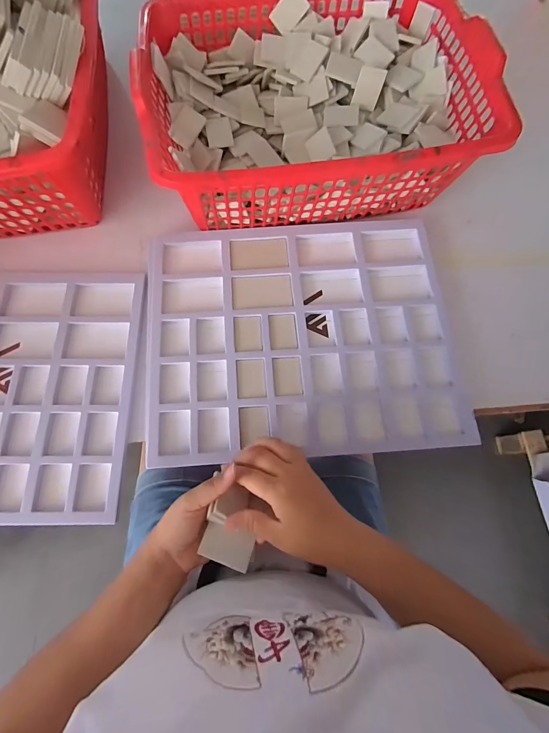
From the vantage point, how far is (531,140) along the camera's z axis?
796 millimetres

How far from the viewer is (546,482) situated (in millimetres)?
1099

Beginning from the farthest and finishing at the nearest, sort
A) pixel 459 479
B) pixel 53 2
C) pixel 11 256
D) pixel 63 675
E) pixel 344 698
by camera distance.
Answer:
pixel 459 479 → pixel 11 256 → pixel 53 2 → pixel 63 675 → pixel 344 698

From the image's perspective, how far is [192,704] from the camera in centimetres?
22.0

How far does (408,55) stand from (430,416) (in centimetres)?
59.2

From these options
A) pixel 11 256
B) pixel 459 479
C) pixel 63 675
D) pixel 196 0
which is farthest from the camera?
pixel 459 479

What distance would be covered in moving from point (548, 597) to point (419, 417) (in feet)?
3.551

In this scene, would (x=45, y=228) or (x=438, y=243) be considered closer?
(x=45, y=228)

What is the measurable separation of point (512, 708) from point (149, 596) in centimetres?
28.8

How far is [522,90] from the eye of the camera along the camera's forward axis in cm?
79.9

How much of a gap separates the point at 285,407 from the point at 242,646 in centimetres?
24.8

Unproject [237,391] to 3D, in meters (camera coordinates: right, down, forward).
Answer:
(-0.052, 0.030, 0.459)

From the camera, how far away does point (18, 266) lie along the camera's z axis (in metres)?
0.621

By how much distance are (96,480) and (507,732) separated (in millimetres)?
440

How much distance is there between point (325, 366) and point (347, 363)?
0.030m

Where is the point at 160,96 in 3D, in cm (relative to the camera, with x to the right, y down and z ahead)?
(-16.9, -40.1, 46.2)

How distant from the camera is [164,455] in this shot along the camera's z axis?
43.0cm

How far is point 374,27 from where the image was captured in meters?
0.517

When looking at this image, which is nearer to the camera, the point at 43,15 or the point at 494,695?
the point at 494,695

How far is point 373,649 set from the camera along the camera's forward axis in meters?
0.251

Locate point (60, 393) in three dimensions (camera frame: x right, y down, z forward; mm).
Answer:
(-298, 35, 457)

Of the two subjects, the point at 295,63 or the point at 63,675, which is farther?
the point at 295,63

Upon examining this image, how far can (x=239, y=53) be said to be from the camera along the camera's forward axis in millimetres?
515
